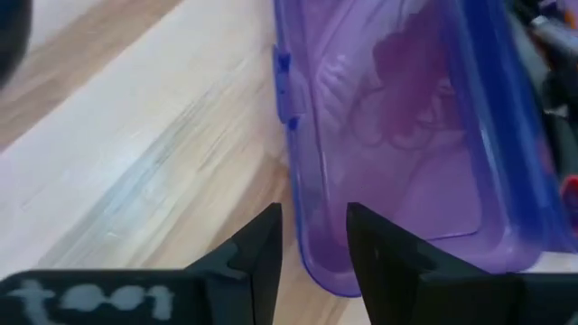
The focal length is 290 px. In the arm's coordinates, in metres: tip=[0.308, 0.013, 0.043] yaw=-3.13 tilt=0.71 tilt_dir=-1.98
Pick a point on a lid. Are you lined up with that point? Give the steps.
Lid: pixel (410, 144)
Where the gripper would land, going straight down: (280, 227)
Offset right in the image ≈ 0.084 m
Offset up in the image ≈ 0.052 m
Image right, in the arm's axes = (cos(yaw), sin(yaw)) = (cos(-3.13), sin(-3.13)) = (-1.000, -0.012)
Image up, in the arm's axes = (-sin(yaw), cos(yaw)) = (0.012, -1.000)
Move = offset right × image right + offset up × image up = 0.084 × (-1.000, -0.012) + 0.052 × (0.012, -1.000) = (-0.083, -0.053) m
Goal = tip + move = (0.308, 0.013) + (-0.083, -0.053) = (0.225, -0.040) m
Distance to move = √((-0.083)² + (-0.053)²) = 0.098 m
Lined up (within 0.02 m)? 0.098 ≥ 0.02, so no
